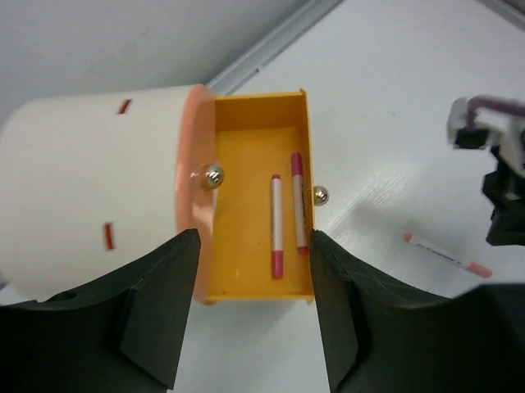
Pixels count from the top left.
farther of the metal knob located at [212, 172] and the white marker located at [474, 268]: The white marker.
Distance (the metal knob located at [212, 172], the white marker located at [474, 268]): 39.7 cm.
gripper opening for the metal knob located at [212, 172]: 1.9 cm.
